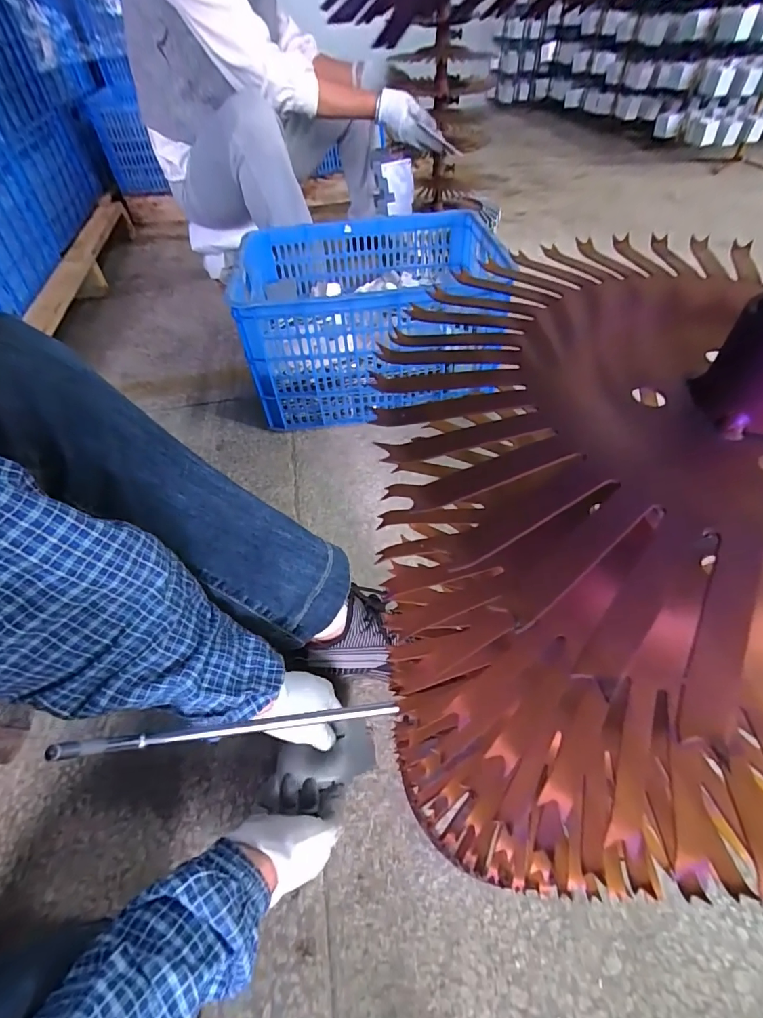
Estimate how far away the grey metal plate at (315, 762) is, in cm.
54.4
